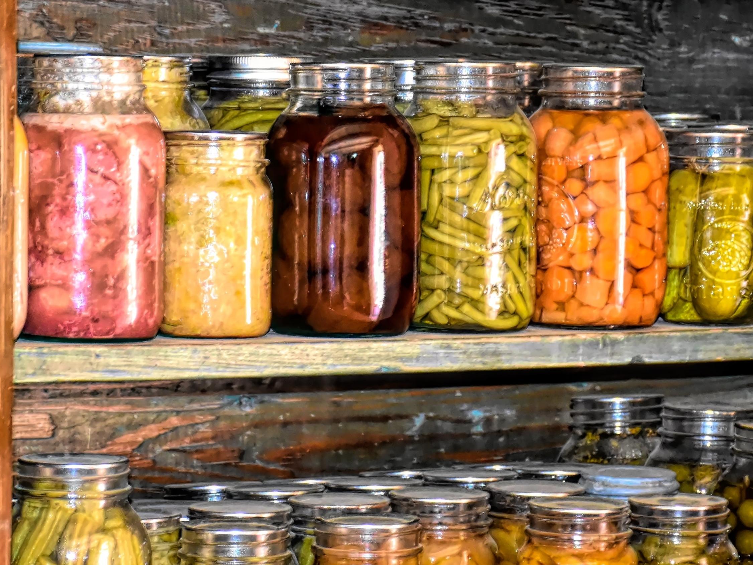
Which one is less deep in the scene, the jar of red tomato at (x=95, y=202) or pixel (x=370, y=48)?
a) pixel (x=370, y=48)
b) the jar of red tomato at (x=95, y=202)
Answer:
b
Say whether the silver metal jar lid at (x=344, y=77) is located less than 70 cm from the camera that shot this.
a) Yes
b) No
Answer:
b
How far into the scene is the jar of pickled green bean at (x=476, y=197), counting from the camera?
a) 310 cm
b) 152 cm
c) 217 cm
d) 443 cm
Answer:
b
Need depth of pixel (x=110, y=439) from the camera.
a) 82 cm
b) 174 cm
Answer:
b
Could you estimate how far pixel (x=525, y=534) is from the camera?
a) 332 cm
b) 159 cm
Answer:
b
